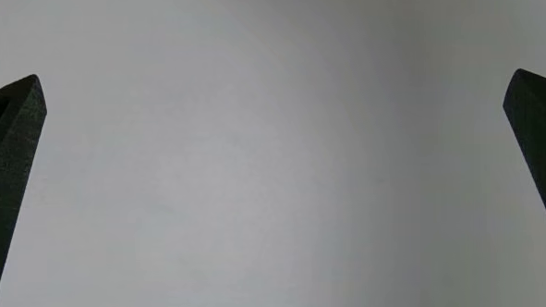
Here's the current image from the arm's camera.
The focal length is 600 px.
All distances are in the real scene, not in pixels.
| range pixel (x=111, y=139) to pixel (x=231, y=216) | 0.072m. |
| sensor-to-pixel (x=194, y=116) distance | 0.293m. |
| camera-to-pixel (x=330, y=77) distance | 0.287m. |
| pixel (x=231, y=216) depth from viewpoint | 0.303m. |
